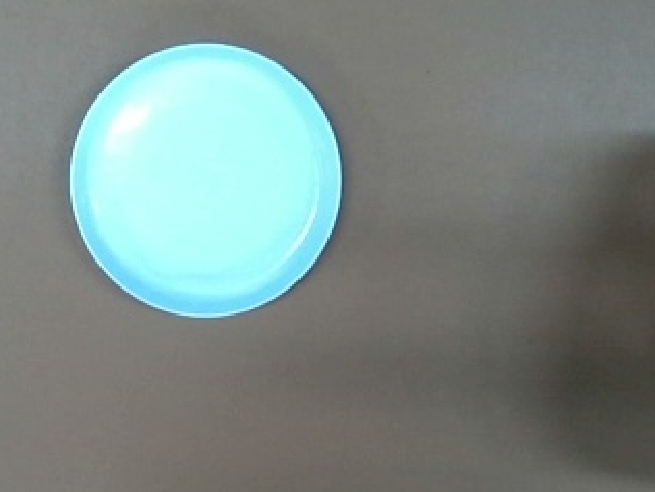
Wider than 30 cm? I mean the round pale blue plate at 204,177.
Answer: no
